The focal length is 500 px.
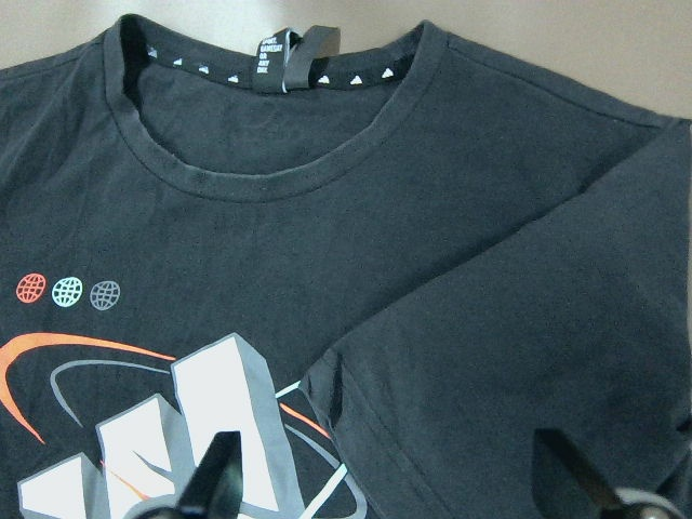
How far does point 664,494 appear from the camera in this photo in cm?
17.3

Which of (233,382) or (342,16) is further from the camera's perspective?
(342,16)

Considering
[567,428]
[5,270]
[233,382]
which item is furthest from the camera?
[5,270]

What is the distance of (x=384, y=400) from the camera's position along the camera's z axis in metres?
0.195

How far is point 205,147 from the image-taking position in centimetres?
24.4

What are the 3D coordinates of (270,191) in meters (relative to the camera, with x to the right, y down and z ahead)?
(-0.035, -0.030, 0.230)

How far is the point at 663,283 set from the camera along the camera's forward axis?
0.192 metres

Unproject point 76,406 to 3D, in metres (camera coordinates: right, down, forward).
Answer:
(-0.118, 0.064, 0.217)

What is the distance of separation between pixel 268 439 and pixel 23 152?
188 mm

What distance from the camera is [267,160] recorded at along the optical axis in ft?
0.778

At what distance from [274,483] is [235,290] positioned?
0.082m

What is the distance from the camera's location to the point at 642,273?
0.634ft

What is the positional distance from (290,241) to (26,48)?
20.0 centimetres

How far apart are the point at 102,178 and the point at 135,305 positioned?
0.221 ft

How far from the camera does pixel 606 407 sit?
7.13 inches

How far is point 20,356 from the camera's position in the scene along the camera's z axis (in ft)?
0.741

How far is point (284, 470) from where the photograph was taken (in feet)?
0.657

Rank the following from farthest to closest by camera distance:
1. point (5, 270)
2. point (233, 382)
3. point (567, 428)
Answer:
point (5, 270), point (233, 382), point (567, 428)

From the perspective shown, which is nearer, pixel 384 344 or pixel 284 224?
pixel 384 344

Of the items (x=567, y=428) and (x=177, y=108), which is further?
(x=177, y=108)

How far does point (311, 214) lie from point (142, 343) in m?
0.094

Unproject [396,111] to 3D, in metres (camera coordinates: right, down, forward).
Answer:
(0.022, -0.067, 0.230)

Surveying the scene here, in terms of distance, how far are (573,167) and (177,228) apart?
17.9 centimetres
